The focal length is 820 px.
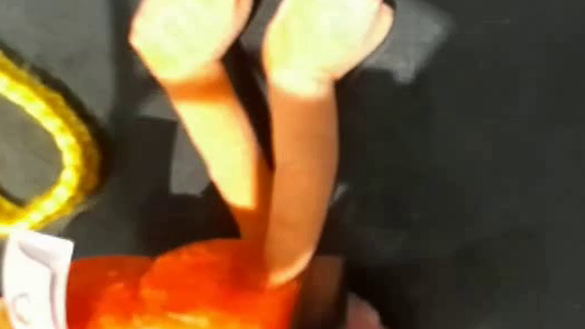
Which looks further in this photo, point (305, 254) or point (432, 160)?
point (432, 160)

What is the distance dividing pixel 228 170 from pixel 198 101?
0.019 metres

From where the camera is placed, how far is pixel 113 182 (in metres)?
0.249

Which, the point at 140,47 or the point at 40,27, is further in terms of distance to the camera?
the point at 40,27

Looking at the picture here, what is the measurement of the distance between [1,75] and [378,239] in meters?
0.113

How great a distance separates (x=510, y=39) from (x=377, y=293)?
8.1 cm

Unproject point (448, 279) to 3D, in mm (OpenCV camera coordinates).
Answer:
(44, 33, 229)

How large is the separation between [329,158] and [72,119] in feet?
0.259

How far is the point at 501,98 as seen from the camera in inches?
8.74

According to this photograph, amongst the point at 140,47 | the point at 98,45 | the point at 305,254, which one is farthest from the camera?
the point at 98,45

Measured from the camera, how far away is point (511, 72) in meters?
0.221

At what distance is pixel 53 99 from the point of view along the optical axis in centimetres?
24.3

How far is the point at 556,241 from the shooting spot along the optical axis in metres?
0.222

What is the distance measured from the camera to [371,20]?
215 mm

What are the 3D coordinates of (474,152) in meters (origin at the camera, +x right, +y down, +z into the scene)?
(0.051, -0.004, 0.225)

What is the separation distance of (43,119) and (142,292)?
70 millimetres

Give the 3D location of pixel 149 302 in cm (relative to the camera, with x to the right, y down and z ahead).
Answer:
(-3.1, 3.1, 19.1)

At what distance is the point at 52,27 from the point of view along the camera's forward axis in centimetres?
24.9

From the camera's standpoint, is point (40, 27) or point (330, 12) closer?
point (330, 12)

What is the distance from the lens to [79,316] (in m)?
0.191

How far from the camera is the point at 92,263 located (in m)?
0.207

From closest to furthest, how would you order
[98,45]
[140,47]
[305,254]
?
[305,254] < [140,47] < [98,45]
